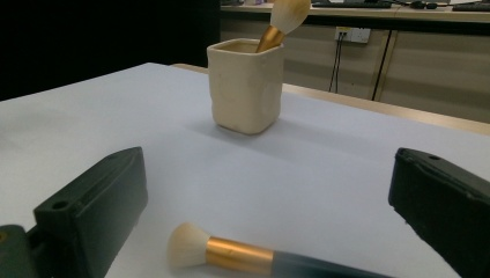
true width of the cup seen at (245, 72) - 0.094 metres.
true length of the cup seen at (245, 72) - 0.135 metres.
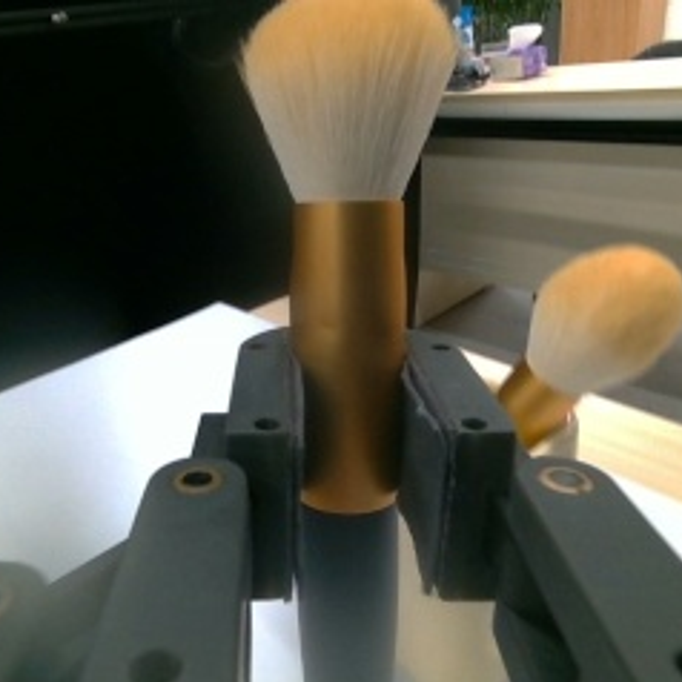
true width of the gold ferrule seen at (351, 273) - 0.015 metres.
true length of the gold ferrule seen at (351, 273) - 0.043 metres.
